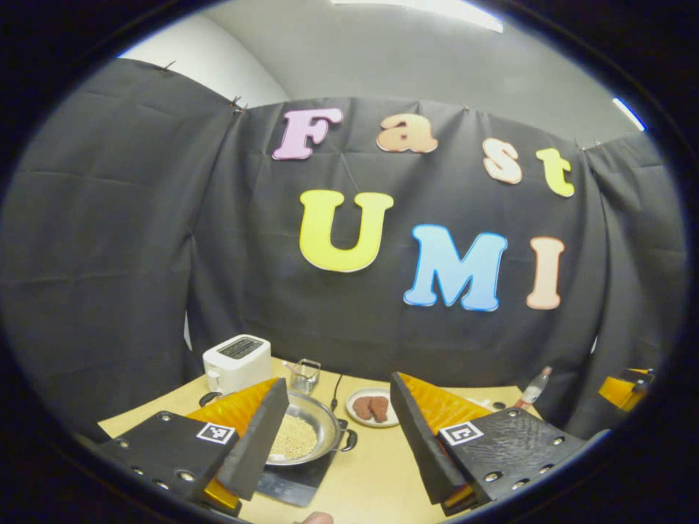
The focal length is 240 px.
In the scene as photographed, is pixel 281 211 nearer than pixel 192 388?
No

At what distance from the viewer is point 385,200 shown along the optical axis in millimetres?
799

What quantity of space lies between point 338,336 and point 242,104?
1539 mm

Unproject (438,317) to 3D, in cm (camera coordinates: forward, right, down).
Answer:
(78.2, 32.7, 22.8)

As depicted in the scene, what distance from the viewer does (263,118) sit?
0.887 meters

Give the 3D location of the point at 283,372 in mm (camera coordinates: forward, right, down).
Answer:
(783, -253, 490)

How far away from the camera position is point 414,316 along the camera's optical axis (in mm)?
797

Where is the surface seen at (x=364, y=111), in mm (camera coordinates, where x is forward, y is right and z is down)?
(807, 72, -737)

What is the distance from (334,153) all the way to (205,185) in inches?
25.63

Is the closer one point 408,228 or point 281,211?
point 408,228

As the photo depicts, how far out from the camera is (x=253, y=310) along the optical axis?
90.3 centimetres

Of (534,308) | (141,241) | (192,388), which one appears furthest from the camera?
(534,308)

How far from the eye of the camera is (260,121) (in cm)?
89.0

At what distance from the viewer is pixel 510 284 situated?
731mm

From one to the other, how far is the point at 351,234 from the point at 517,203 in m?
0.685

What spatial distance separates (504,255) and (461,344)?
0.418 metres

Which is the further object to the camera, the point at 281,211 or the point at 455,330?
the point at 281,211

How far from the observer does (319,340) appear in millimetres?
859

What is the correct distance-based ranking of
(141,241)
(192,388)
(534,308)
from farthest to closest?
(534,308) → (141,241) → (192,388)

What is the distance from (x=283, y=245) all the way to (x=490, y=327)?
88.5 centimetres

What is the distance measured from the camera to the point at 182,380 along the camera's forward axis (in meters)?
0.782

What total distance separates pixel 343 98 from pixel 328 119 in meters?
0.163

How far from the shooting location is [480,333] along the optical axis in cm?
75.4
